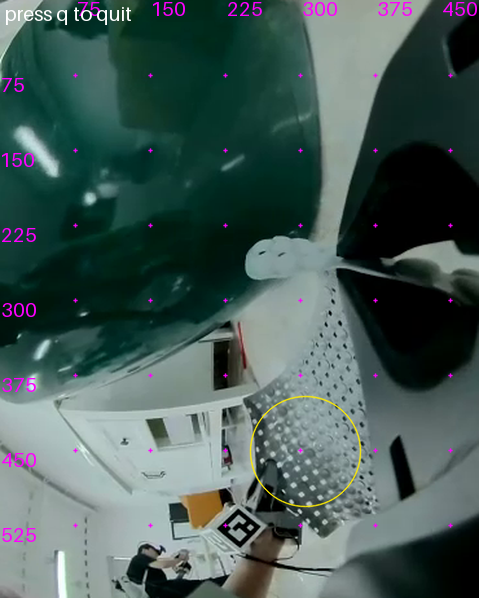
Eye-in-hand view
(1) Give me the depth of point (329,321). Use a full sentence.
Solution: Judging by eye, point (329,321) is 32.7 centimetres from the camera.
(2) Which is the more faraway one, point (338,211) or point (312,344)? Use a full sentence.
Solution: Looking at point (338,211) and point (312,344), the one further back is point (312,344).
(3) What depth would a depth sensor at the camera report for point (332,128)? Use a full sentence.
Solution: The z-distance from the camera to point (332,128) is 24.2 centimetres.
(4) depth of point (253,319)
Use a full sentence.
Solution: Relative to the camera, point (253,319) sits at a depth of 70.5 centimetres.
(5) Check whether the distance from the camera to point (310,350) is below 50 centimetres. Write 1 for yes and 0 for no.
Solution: 1
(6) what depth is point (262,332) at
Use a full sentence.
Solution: The distance between the camera and point (262,332) comes out to 64.3 centimetres.
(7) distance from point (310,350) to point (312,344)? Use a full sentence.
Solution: The distance separating point (310,350) and point (312,344) is roughly 1.6 centimetres.
